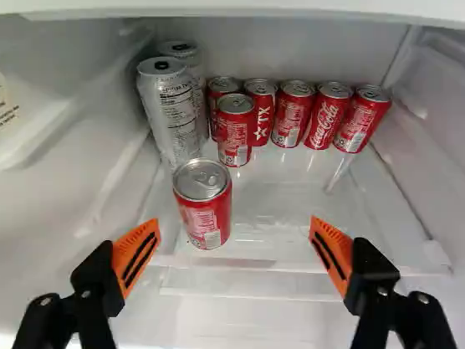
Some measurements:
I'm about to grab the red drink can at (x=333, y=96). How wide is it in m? Around 0.048 m across.
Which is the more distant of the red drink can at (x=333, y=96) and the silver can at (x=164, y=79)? Probably the red drink can.
